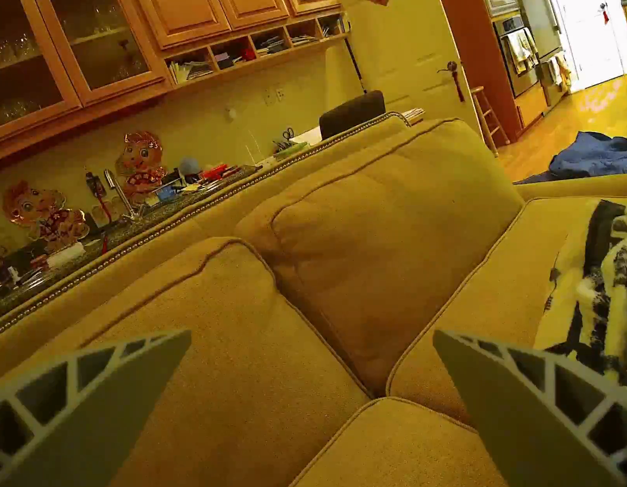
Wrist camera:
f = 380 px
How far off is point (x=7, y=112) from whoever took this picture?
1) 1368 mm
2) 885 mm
1
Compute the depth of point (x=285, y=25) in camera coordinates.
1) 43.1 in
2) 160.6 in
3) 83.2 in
3
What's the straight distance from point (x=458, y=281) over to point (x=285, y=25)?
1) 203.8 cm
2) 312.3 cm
1
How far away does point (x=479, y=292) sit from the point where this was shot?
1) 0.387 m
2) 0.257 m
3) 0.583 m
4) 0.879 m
3
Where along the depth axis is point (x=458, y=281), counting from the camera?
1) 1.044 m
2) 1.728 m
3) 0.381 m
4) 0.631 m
4
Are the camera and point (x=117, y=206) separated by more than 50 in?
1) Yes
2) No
1
